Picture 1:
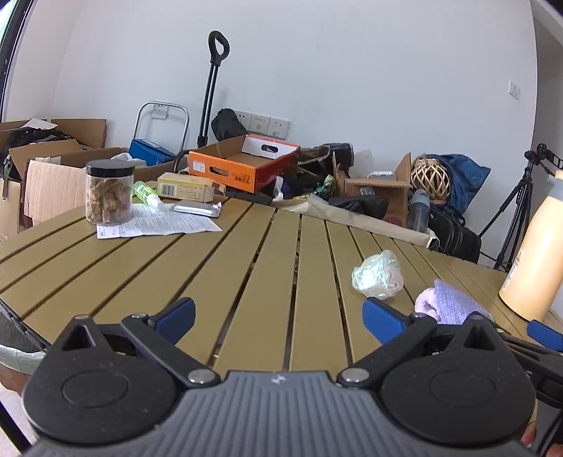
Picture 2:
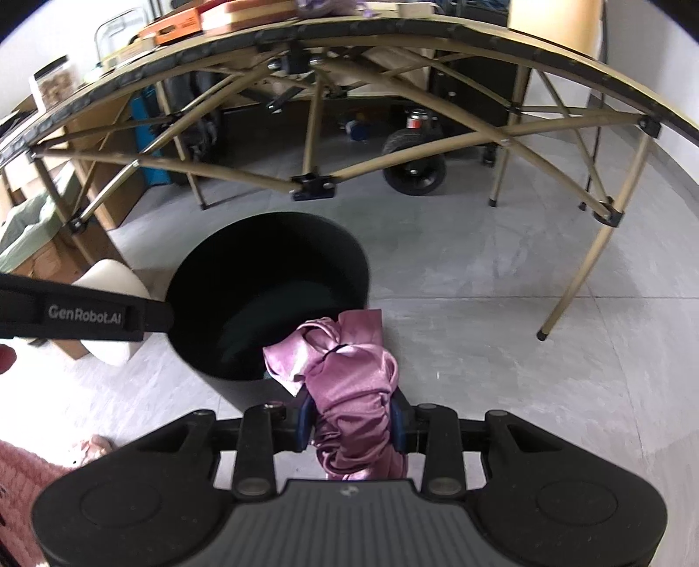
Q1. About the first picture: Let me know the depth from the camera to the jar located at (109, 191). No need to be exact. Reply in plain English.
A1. It's 341 millimetres away.

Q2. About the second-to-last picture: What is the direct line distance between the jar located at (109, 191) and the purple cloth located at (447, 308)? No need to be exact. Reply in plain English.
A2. Straight line: 489 millimetres.

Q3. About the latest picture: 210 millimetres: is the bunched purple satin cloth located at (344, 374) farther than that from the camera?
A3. no

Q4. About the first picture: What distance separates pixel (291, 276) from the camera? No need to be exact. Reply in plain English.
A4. About 350 millimetres from the camera.

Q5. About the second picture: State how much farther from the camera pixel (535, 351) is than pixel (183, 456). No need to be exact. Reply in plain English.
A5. Looks like 489 millimetres.

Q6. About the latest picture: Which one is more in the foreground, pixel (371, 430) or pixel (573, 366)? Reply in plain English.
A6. Pixel (371, 430) is nearer the lens.

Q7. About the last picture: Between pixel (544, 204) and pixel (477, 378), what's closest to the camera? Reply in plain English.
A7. Should be pixel (477, 378).

